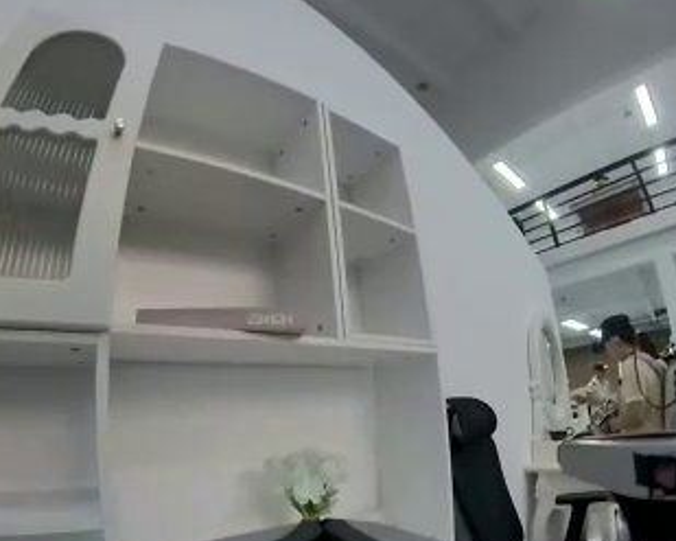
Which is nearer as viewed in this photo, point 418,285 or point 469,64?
point 418,285

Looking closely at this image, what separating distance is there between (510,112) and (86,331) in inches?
230.31

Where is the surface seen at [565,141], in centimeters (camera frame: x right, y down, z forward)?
(333.8, -208.4, 449.9)

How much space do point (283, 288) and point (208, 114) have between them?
0.494 m

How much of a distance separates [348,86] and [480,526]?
1787 millimetres

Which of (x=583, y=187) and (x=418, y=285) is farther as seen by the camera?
(x=583, y=187)

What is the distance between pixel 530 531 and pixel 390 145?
1.862 metres

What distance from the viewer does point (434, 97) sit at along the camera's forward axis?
5483mm

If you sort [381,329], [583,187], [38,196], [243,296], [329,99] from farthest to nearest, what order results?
[583,187] > [329,99] > [381,329] > [243,296] > [38,196]

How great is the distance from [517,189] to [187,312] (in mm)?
5718

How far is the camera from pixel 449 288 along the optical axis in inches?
53.68

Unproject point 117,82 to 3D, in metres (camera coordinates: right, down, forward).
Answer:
(-0.383, -0.361, 0.519)

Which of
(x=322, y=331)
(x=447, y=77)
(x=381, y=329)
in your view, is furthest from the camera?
(x=447, y=77)

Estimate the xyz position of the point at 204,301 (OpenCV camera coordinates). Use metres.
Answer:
(-0.302, 0.061, 0.718)

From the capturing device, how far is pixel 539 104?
447.0 centimetres

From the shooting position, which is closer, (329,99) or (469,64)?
(329,99)

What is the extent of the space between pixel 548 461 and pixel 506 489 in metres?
0.559

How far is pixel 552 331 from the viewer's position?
6.591 ft

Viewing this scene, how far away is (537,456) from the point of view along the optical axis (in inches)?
55.35

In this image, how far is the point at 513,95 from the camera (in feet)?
15.357

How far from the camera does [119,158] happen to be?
47.0cm

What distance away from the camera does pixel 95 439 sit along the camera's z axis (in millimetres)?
474

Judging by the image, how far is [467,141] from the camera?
5266mm
